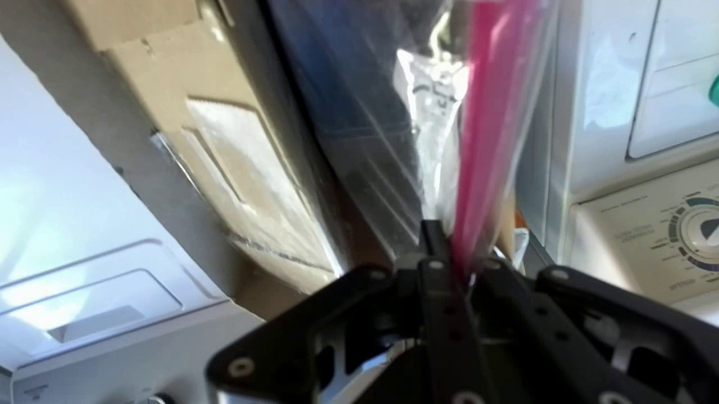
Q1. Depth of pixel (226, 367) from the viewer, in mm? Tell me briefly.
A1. The scene depth at pixel (226, 367) is 84 mm.

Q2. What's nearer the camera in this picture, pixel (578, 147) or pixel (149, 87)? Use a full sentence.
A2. The nearer to the camera, of pixel (578, 147) and pixel (149, 87), is pixel (149, 87).

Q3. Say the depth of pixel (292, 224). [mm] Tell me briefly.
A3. The camera is separated from pixel (292, 224) by 229 mm.

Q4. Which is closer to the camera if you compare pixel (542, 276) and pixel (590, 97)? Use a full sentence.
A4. Between pixel (590, 97) and pixel (542, 276), the nearer to the camera turns out to be pixel (542, 276).

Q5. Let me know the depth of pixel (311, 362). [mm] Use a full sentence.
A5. The estimated depth of pixel (311, 362) from the camera is 90 mm.

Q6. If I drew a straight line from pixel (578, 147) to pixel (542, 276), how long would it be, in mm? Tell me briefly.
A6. The distance from pixel (578, 147) to pixel (542, 276) is 440 mm.

